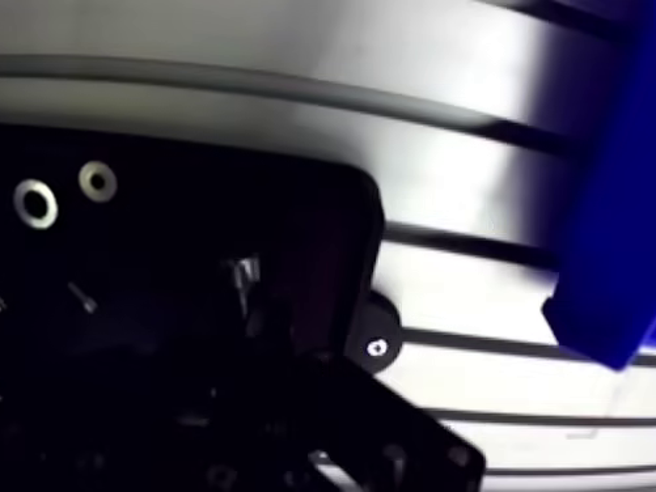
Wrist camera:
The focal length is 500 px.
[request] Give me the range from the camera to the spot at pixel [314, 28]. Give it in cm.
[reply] about 16.2 cm
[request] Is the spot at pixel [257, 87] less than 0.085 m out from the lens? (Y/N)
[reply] N
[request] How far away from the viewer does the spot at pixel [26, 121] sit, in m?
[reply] about 0.178 m
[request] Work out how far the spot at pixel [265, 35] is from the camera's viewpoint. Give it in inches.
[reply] about 6.4 in
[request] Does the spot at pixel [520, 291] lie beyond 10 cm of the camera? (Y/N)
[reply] Y
